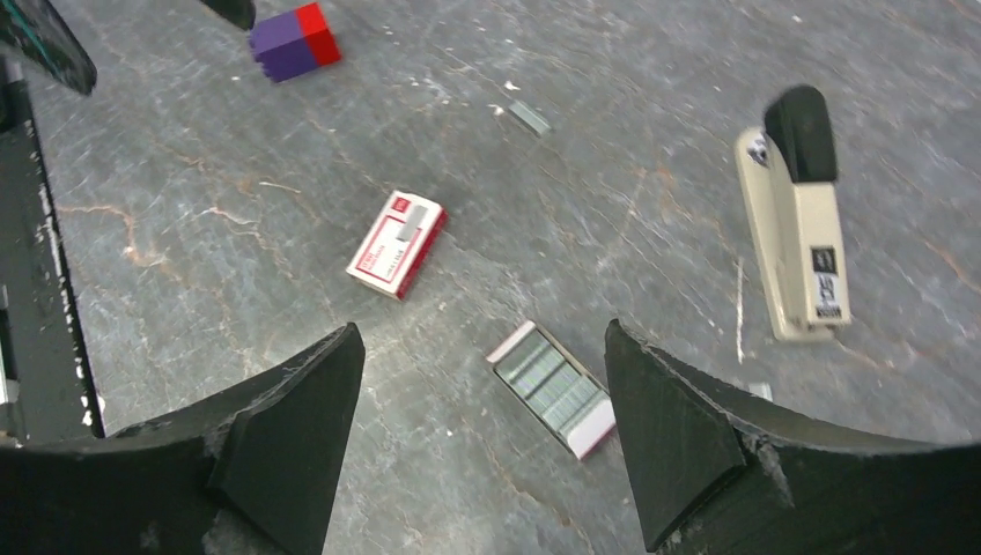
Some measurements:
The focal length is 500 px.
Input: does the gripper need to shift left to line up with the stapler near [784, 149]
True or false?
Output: false
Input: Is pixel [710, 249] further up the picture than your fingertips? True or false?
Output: true
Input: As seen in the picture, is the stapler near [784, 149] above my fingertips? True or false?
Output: true
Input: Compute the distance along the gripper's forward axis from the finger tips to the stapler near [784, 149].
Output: 0.165 metres
